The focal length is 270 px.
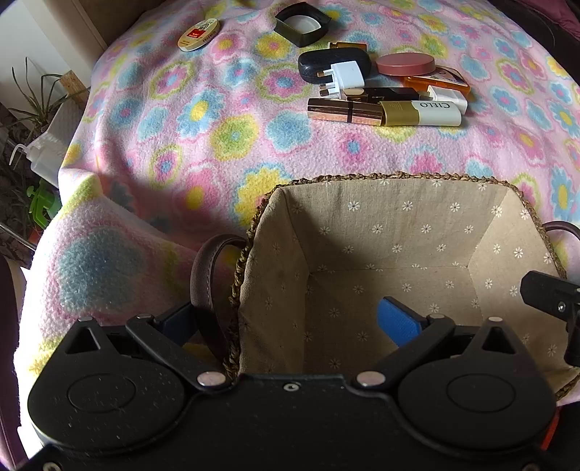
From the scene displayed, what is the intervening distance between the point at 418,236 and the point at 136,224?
0.751 ft

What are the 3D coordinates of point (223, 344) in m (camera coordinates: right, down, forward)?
(-0.034, 0.053, 0.121)

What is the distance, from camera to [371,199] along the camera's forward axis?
0.666ft

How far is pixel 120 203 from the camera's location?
0.768 ft

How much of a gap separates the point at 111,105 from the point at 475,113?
454mm

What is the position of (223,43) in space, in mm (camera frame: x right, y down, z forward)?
(-95, -265, 294)

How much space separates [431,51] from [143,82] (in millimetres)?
415

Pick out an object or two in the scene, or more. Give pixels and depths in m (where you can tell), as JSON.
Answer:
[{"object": "round tin", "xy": [198, 33], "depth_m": 0.304}, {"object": "white plug", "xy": [344, 74], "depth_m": 0.232}, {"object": "orange case", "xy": [439, 82], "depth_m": 0.229}, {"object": "squeeze bottle", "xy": [43, 159]}, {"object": "pink round lid", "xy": [406, 62], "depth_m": 0.232}, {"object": "woven basket", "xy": [361, 177], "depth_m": 0.200}]

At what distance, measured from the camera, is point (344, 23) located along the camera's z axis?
0.970 feet

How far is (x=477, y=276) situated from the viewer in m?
0.212

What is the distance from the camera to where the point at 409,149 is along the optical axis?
21.7cm

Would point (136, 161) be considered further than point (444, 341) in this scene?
Yes

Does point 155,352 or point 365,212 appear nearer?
point 155,352

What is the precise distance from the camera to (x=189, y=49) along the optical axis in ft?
1.008

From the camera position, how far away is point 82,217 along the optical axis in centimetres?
13.4

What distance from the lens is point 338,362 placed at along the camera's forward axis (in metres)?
0.200

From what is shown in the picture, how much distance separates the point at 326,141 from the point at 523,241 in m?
0.191

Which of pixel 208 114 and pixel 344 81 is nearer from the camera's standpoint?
pixel 344 81
